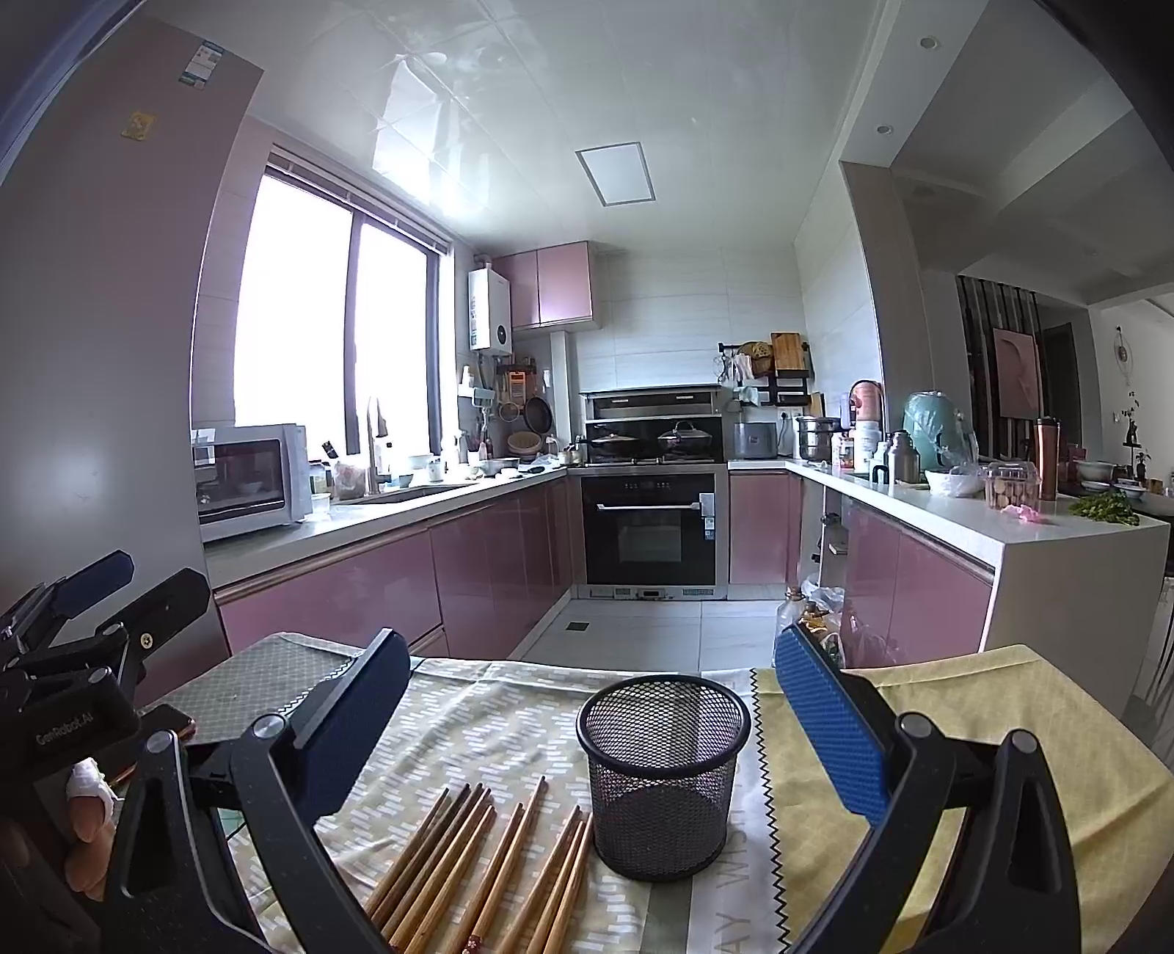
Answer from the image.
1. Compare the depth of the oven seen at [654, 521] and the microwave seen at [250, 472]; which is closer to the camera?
The microwave.
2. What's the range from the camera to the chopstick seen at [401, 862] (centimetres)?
19.4 cm.
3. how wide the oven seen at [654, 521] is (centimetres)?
82.3 cm.
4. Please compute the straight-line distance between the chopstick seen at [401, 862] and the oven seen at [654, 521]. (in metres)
2.388 m.
